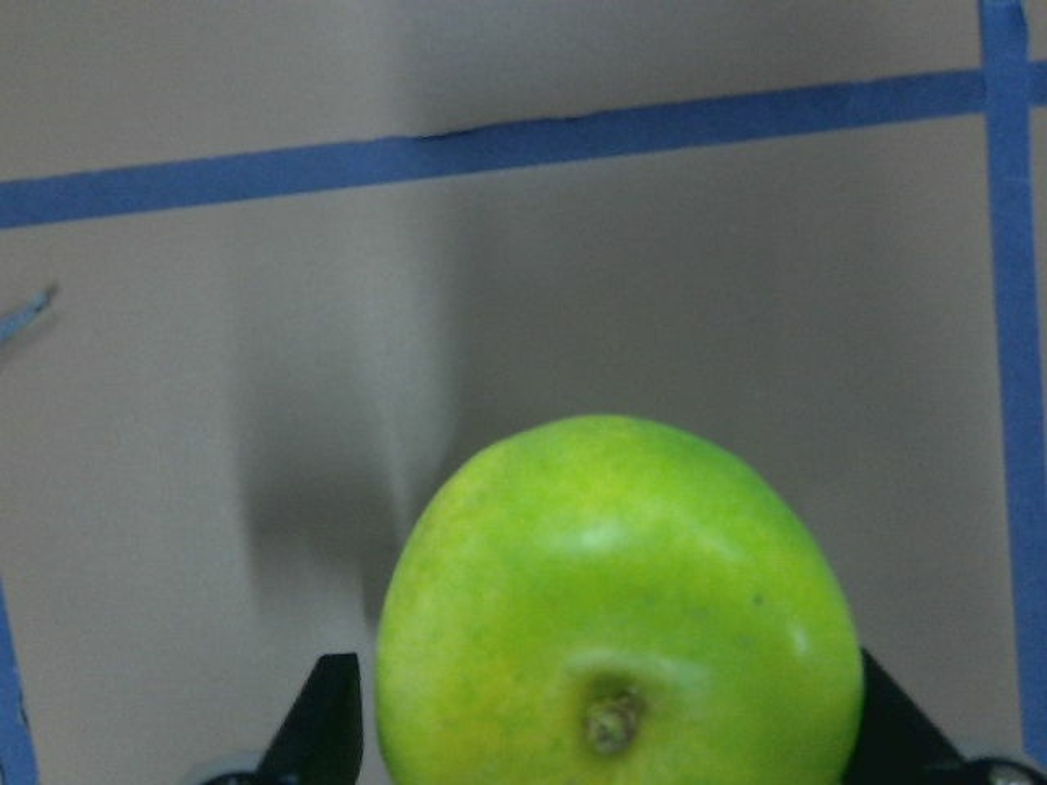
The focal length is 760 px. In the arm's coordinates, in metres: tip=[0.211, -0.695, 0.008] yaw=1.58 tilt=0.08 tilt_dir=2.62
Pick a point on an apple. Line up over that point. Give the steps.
Apple: at (617, 615)
Where the gripper would land: (586, 667)
Offset right in the image ≈ 0.001 m
Offset up in the image ≈ 0.024 m
Image right, in the arm's axes = (cos(yaw), sin(yaw)) = (cos(1.58), sin(1.58)) = (-0.009, 1.000)
Image up, in the arm's axes = (-sin(yaw), cos(yaw)) = (-1.000, -0.009)
Move = offset right · image right + offset up · image up = 0.001 · (-0.009, 1.000) + 0.024 · (-1.000, -0.009) = (-0.024, 0.001) m
Target = tip + move = (0.211, -0.695) + (-0.024, 0.001) = (0.187, -0.694) m
Distance to move = √((-0.024)² + 0.001²) = 0.024 m
Already lined up (within 0.02 m)? 0.024 ≥ 0.02, so no
